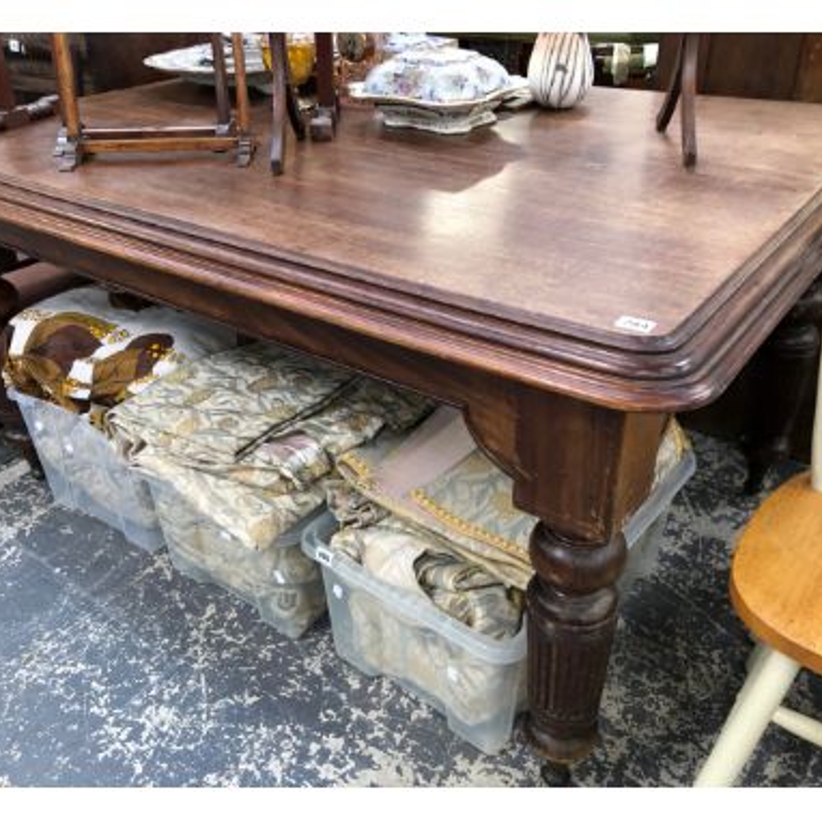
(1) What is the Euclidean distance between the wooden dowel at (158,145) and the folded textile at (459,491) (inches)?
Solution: Somewhere around 32.3 in.
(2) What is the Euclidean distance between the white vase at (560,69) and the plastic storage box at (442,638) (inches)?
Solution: Somewhere around 43.5 in.
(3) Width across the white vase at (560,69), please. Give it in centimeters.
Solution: roughly 14.2 cm
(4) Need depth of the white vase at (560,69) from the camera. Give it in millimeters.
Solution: I'd say 2331 mm.
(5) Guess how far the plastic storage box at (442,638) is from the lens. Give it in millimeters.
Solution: It's 2075 mm away.
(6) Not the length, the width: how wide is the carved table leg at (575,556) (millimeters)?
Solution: That'd be about 129 mm.
